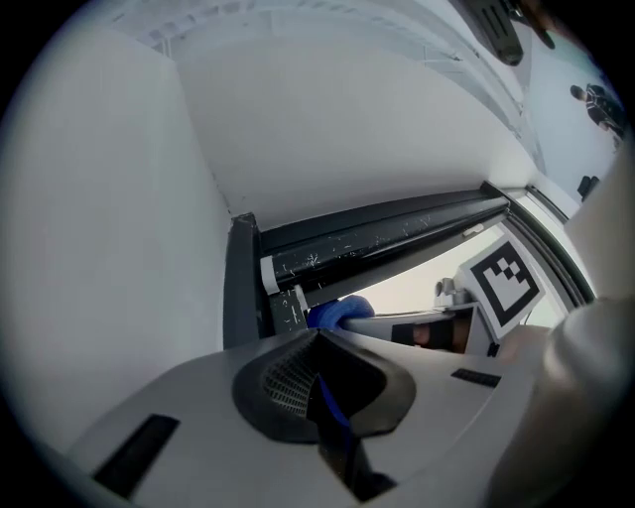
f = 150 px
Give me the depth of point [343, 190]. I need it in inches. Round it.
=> 11
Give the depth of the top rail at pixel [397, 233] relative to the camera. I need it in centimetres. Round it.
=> 20
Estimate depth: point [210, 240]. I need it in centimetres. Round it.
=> 15
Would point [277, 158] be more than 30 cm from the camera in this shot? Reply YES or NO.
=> NO
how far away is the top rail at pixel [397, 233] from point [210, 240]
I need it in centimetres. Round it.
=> 24
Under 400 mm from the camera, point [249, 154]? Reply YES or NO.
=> YES
